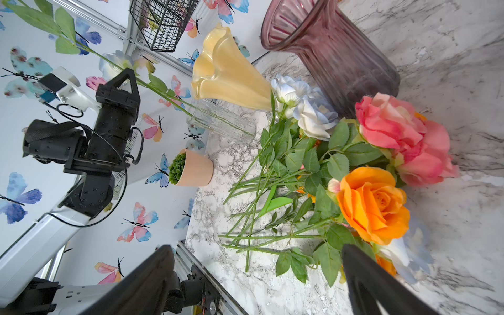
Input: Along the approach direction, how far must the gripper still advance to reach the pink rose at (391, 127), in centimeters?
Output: About 13.0cm.
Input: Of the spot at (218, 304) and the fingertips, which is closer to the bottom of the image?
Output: The spot at (218, 304) is nearer the bottom of the image than the fingertips.
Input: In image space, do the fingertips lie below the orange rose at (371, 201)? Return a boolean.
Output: True.
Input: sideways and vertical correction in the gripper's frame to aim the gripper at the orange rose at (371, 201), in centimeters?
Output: It's 12.2cm to the right and 3.4cm down.
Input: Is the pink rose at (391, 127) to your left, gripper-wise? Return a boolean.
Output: False
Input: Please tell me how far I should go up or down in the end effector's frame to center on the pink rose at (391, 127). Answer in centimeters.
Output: Shift 2.6cm up.
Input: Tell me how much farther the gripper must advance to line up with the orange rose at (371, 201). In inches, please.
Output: About 3.3in.
